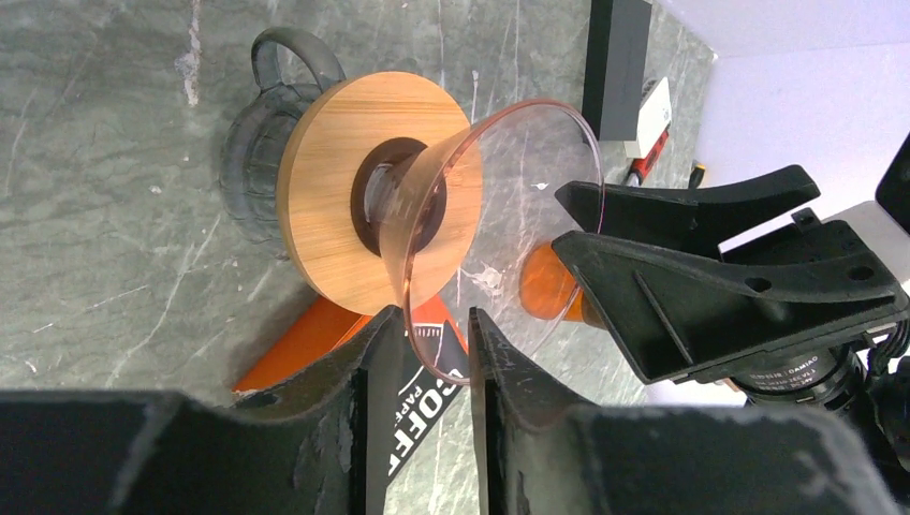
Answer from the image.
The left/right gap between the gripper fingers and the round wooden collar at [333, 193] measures 0.047 metres left.
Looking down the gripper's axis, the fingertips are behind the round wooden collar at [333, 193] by 0.069 metres.
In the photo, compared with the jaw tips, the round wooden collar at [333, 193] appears higher.
